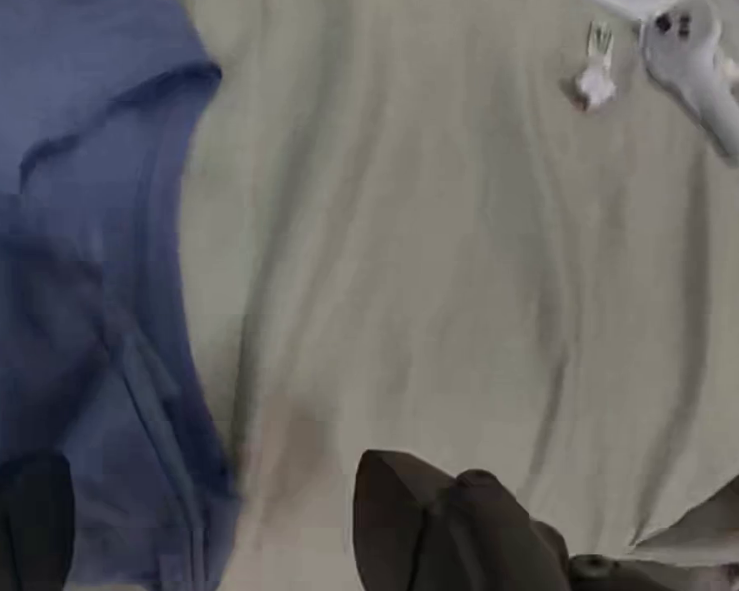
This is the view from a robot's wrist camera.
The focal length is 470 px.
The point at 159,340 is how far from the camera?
approx. 15.5 centimetres
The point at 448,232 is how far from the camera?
approx. 19.5 centimetres
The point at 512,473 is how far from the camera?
approx. 16.3 centimetres
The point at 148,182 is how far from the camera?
approx. 17.7 centimetres
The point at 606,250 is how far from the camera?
approx. 21.0 centimetres
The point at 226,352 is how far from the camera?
approx. 15.8 centimetres
